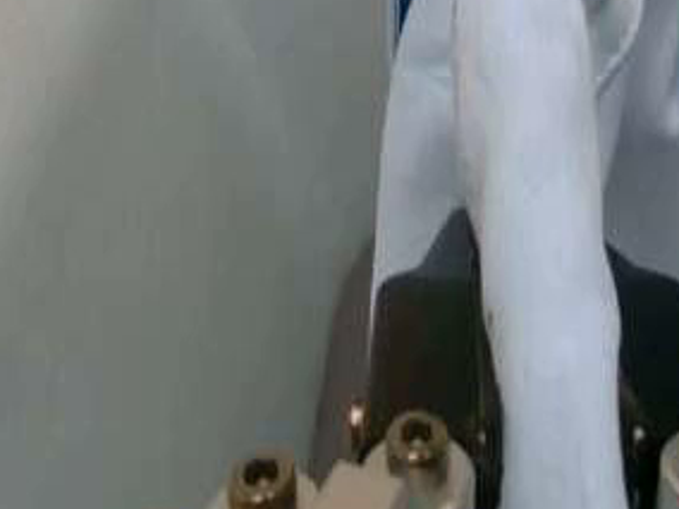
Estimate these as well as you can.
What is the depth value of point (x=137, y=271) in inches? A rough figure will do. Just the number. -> 24
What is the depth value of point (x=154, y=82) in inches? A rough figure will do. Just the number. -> 26
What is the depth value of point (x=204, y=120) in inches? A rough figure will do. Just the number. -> 28
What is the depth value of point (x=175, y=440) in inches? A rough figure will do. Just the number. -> 24
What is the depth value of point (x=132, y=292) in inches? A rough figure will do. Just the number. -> 24
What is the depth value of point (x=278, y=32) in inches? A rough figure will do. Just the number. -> 28
